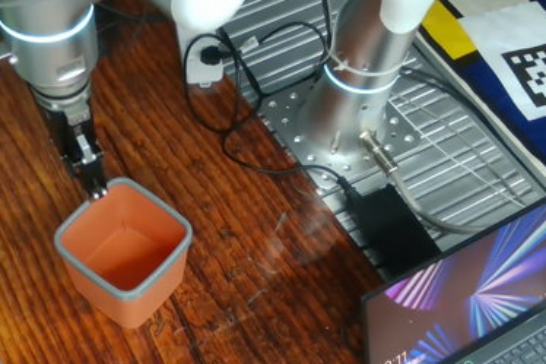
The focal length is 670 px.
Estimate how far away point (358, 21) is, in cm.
97.8
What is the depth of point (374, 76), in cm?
104.9
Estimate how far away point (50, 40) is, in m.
0.680
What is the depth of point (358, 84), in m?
1.067
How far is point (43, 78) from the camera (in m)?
0.729
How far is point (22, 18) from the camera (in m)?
0.652
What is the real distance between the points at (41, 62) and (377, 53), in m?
0.537
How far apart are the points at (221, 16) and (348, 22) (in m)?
0.416
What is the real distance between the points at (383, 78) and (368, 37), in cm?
9.4
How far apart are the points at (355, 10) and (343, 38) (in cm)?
5.2
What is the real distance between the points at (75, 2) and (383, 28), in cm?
49.9
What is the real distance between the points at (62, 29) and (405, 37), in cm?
55.2
